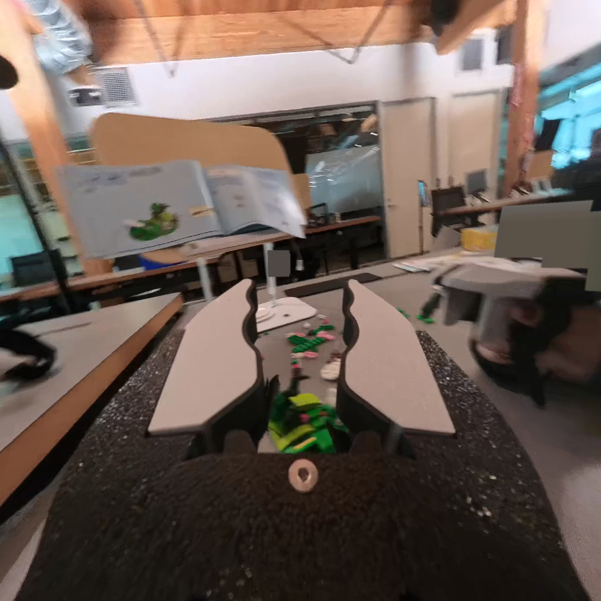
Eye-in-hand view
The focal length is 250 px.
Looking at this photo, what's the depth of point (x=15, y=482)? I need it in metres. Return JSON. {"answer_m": 0.19}
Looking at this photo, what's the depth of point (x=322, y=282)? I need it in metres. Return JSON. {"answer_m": 0.72}
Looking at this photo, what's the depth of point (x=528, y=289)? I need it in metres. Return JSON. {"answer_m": 0.16}
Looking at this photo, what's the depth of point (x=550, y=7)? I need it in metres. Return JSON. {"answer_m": 3.39}
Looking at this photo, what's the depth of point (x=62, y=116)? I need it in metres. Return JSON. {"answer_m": 3.01}
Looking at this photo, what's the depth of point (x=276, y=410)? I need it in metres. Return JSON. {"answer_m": 0.21}
